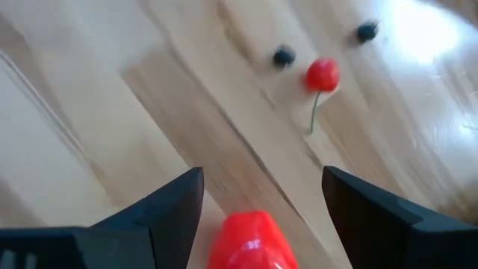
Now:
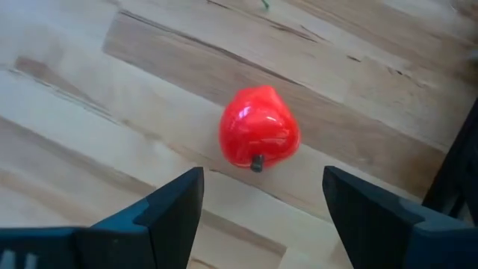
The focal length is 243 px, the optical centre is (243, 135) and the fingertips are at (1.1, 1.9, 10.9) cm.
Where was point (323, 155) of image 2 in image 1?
out of view
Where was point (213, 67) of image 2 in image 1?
[229, 158]
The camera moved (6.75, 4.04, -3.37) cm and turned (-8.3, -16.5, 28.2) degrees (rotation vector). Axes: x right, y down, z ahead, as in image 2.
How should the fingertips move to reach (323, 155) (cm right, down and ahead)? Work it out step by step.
Match in image 1: out of view, so can't triangulate
Depth ≈ 20.6 cm
Right of the camera = (x − centre x) × depth / focal length = (323 − 243) × 20.6 / 243 = 6.8 cm
Down from the camera = (y − centre y) × depth / focal length = (155 − 135) × 20.6 / 243 = 1.7 cm
Offset = (right, down, depth) − fingertips = (6.8, 1.7, 20.6) − (1.1, 1.9, 10.9) = (5.7, -0.2, 9.7) cm
Between the fingers? no
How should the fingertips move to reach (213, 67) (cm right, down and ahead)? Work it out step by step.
Match in image 1: (229, 158)
Lens distortion: small
Without the rotation = (229, 158) rotated by (8.3, 16.5, -28.2) degrees = (301, 111)
Parallax in x = 301 − 213 = 88 px
Pixels from centre = 301 − 243 = 58 px
Depth = (focal length × move right − pixels from centre × move ahead) / parallax = (243 × 6.75 − 58 × (-3.37)) / 88 = (1640.25 − (-195.46)) / 88 = 1835.71 / 88 = 20.9 cm
Right of the camera = (x − centre x) × depth / focal length = (213 − 243) × 20.9 / 243 = -2.6 cm
Down from the camera = (y − centre y) × depth / focal length = (67 − 135) × 20.9 / 243 = -5.8 cm
Offset = (right, down, depth) − fingertips = (-2.6, -5.8, 20.9) − (1.1, 1.9, 10.9) = (-3.7, -7.7, 10.0) cm
Between the fingers? no
